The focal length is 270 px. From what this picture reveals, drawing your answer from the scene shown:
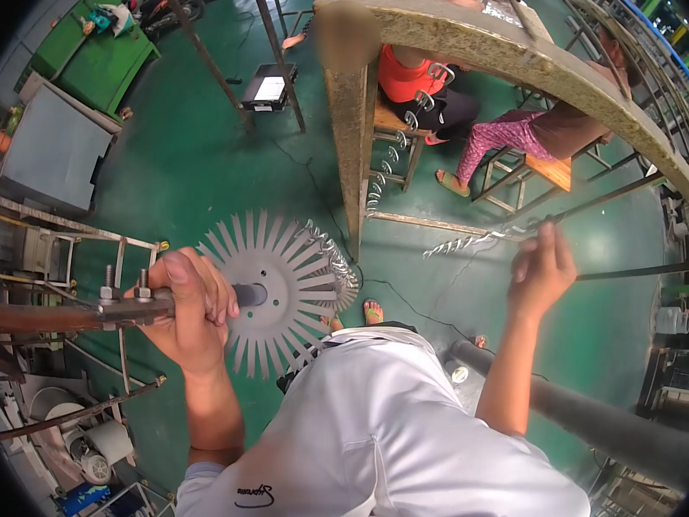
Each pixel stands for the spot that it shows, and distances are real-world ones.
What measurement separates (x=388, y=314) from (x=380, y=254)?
347 mm

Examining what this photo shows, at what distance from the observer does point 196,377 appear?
188mm

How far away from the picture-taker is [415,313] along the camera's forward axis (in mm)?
1478

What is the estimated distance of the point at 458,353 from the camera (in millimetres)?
1374

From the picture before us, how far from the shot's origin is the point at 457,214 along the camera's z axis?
67.04 inches

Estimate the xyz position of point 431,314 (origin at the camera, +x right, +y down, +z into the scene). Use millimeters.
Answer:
(512, 333, 1480)

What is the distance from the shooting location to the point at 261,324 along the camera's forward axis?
0.312m

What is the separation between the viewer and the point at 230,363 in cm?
30.1

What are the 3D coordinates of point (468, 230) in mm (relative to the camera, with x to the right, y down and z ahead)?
(619, -140, 1226)

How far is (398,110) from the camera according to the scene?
3.159 ft

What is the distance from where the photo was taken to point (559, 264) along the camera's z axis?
9.41 inches

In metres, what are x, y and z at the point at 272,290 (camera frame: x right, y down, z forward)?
(-0.089, 0.040, 0.319)

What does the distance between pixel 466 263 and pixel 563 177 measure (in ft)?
2.607

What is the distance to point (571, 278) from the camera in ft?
0.794
